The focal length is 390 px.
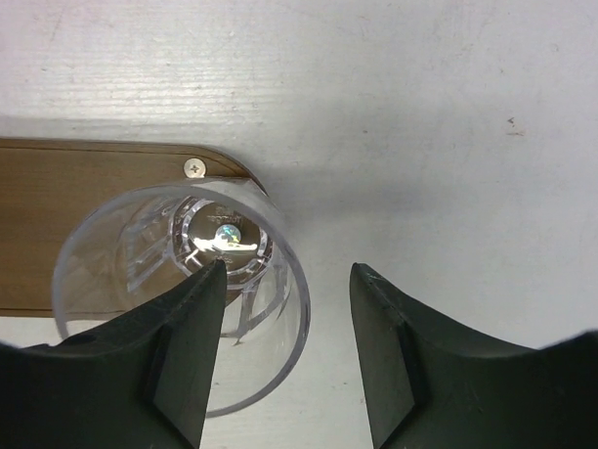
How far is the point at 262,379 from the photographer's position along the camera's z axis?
0.133m

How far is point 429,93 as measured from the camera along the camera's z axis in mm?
221

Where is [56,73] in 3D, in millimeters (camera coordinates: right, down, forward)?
(-134, -83, 208)

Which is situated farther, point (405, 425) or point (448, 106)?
point (448, 106)

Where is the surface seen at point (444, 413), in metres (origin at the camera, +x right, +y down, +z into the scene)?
(0.023, 0.030, 0.061)

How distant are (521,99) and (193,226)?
202 mm

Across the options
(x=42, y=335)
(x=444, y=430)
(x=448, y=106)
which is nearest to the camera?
(x=444, y=430)

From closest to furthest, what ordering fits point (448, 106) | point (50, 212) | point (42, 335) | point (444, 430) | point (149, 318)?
point (444, 430) < point (149, 318) < point (50, 212) < point (448, 106) < point (42, 335)

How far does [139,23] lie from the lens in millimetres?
204

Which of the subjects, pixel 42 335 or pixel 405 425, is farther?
pixel 42 335

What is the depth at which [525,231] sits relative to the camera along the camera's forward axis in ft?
0.807

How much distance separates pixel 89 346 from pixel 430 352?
0.196ft

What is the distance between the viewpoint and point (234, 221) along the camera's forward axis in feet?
0.679

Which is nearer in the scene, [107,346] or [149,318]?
[107,346]

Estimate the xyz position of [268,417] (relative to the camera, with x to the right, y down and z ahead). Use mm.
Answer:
(-22, 138, 274)

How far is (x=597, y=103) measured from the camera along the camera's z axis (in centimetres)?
22.7

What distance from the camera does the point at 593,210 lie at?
0.245 meters

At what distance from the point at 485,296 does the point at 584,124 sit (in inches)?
4.76

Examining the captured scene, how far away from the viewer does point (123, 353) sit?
2.39 inches

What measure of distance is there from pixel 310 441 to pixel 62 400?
27.2cm

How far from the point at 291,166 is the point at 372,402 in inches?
5.82

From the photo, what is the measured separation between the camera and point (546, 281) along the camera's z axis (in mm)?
256

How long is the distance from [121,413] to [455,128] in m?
0.223
